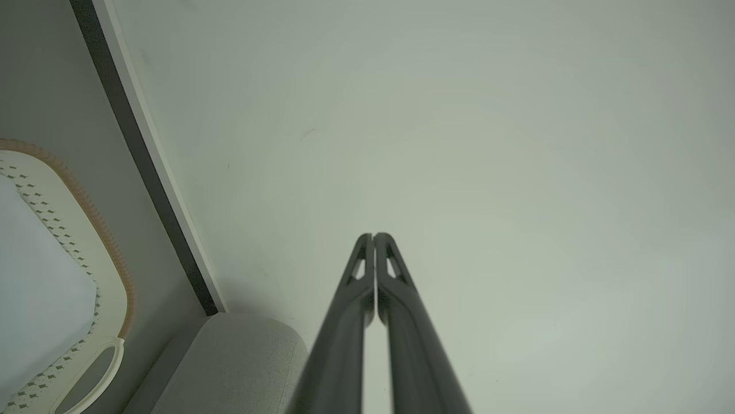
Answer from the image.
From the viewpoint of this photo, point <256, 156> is 56 cm away.
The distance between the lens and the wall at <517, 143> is 53 cm.
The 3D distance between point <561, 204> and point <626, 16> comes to 34 cm.
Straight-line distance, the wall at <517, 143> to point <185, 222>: 73 cm.
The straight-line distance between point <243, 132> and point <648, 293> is 106 cm.
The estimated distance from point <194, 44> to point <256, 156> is 21 cm.
